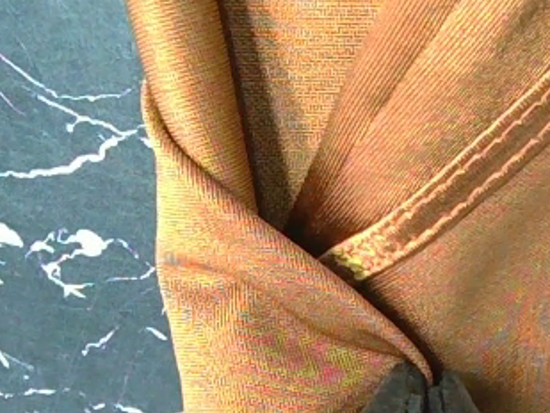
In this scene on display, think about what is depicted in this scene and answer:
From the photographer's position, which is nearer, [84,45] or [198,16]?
[198,16]

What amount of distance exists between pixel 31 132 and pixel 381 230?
8.1 cm

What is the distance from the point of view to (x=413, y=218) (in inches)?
4.99

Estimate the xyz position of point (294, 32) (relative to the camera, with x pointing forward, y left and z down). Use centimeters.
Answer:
(13.8, -0.4, -3.0)

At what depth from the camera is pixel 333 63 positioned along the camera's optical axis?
0.447 ft

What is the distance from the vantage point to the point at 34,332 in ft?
0.622

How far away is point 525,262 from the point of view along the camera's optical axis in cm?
12.7

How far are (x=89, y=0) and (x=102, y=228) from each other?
0.149ft

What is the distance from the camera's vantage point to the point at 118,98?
162mm

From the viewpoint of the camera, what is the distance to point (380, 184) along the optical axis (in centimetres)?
13.2

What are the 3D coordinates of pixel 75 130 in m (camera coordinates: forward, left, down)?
(0.168, 0.039, -0.015)

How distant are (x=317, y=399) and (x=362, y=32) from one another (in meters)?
0.064

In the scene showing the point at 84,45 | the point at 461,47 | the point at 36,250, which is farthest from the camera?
the point at 36,250

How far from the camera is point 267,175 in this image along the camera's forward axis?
14.5cm

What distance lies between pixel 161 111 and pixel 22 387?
0.093 meters

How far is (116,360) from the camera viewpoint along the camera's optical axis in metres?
0.182

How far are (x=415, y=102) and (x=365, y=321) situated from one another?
3.8 centimetres

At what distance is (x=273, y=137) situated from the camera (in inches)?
5.65

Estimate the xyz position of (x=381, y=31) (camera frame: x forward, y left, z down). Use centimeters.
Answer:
(12.9, -1.8, -2.9)

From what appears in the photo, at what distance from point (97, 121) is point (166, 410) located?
0.066 meters

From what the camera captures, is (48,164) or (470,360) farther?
(48,164)

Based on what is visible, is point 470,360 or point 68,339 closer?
point 470,360

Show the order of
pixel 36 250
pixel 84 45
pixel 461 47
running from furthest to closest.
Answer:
pixel 36 250, pixel 84 45, pixel 461 47
